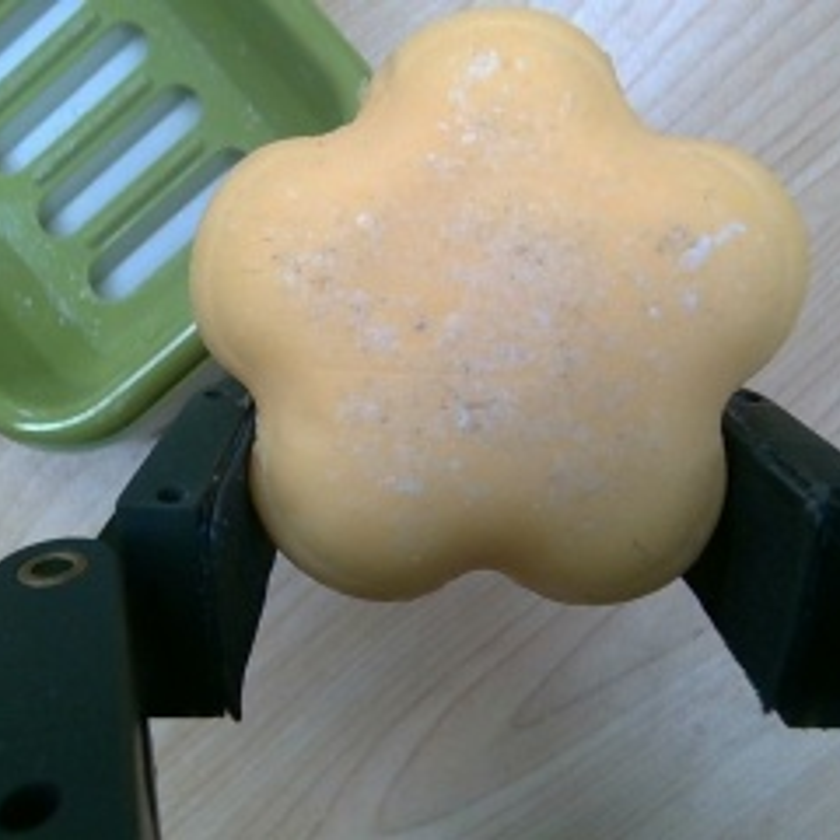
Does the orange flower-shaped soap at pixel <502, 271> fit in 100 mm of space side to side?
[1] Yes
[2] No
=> [1] Yes
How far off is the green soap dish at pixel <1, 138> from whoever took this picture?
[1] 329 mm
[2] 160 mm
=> [2] 160 mm
